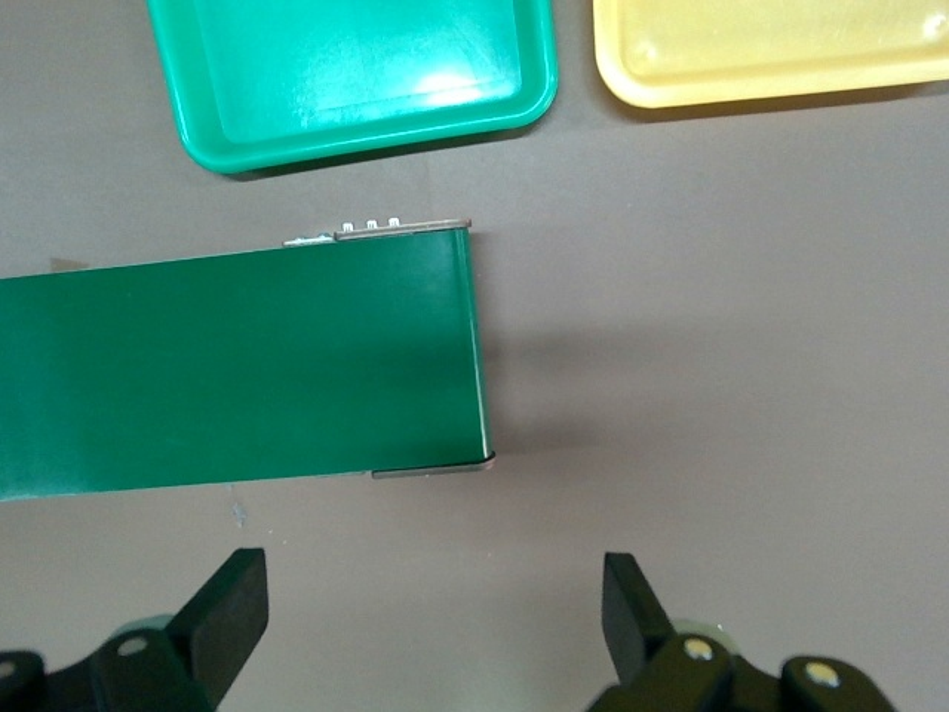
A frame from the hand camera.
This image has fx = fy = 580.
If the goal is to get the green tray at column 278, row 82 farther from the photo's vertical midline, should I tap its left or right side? right
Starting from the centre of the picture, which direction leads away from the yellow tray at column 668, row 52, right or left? left
